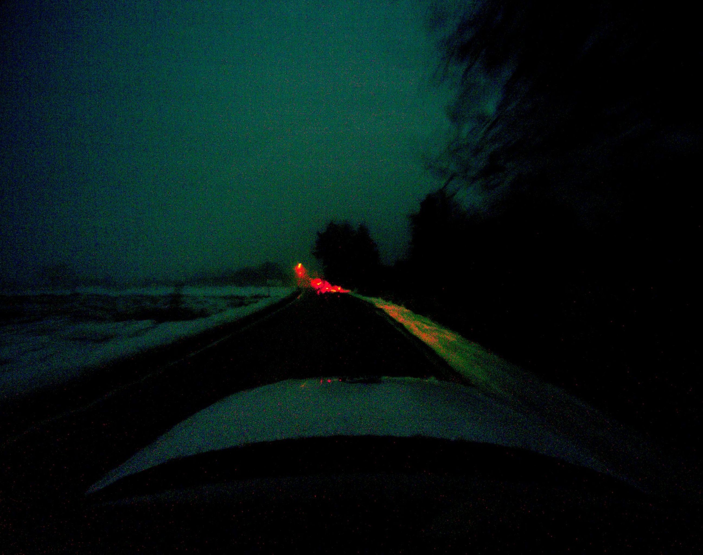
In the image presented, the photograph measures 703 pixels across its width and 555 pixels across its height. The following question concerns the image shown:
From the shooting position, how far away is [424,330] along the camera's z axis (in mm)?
7211

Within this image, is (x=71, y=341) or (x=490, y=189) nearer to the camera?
(x=490, y=189)

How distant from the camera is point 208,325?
8.57 m

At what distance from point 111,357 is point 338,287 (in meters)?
24.2

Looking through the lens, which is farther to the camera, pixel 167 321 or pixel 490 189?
pixel 167 321

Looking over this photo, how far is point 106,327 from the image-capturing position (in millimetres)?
8114

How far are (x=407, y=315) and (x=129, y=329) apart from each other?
350 inches

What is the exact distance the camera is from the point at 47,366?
454 centimetres

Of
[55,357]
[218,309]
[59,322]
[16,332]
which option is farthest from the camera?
[218,309]

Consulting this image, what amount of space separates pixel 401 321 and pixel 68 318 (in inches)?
525

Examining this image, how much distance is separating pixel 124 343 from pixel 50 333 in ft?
9.91

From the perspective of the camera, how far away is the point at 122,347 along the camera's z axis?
5.77m

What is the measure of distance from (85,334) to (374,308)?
10475 mm

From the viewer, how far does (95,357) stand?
4.96 metres

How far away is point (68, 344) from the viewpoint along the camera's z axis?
6.04 metres

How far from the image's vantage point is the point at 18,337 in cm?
655

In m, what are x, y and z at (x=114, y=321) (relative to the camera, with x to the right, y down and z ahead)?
(-8.09, 1.52, 8.78)

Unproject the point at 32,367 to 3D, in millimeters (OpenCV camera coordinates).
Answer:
(-5627, 1564, 4570)

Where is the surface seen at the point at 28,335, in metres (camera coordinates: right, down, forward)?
(-8.69, 1.56, 6.97)

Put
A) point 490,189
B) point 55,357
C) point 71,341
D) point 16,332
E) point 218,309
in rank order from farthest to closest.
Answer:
1. point 218,309
2. point 16,332
3. point 71,341
4. point 55,357
5. point 490,189

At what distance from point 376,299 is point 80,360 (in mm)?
15595

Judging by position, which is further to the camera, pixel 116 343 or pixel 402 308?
pixel 402 308

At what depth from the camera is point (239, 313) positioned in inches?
461
